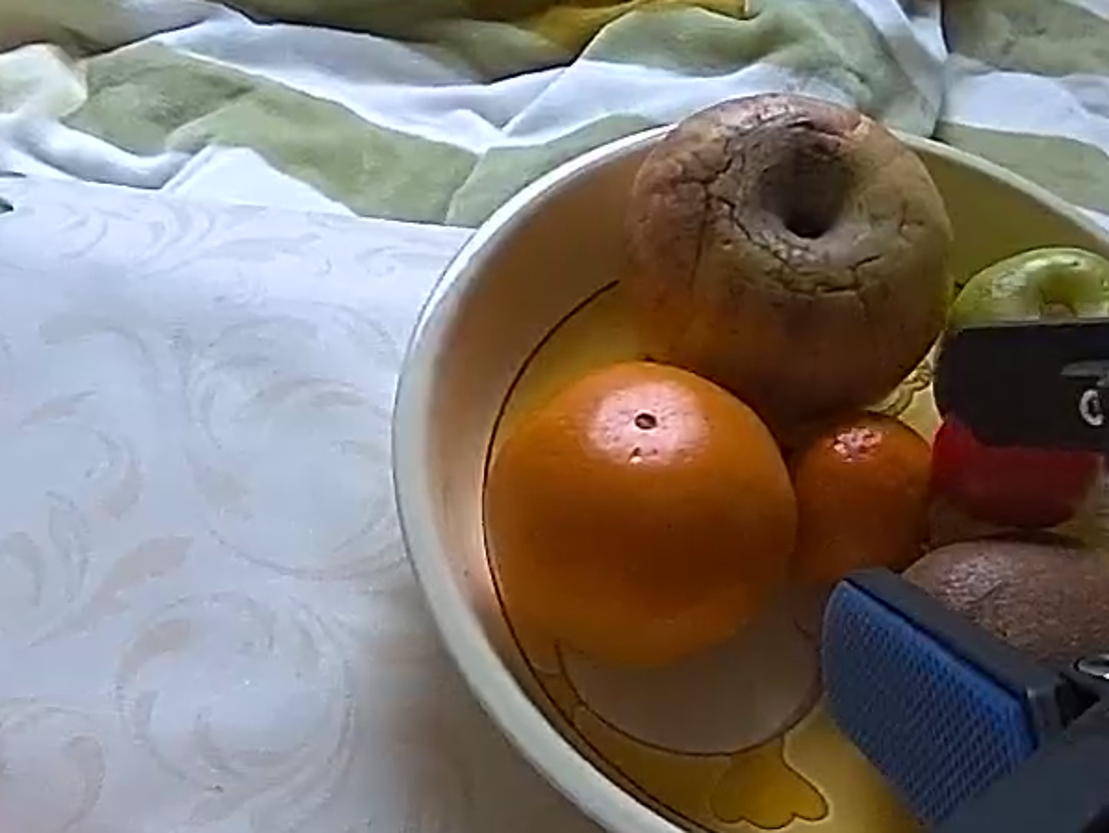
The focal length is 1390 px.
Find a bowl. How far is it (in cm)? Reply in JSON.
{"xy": [724, 767], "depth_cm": 25.0}
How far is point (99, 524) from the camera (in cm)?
28.8
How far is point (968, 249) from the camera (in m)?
0.33
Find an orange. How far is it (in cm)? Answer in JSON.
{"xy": [631, 499], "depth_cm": 23.8}
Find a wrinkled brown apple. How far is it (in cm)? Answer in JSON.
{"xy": [785, 230], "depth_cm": 27.1}
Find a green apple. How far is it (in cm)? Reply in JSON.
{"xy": [1052, 281], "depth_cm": 27.6}
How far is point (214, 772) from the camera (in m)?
0.25
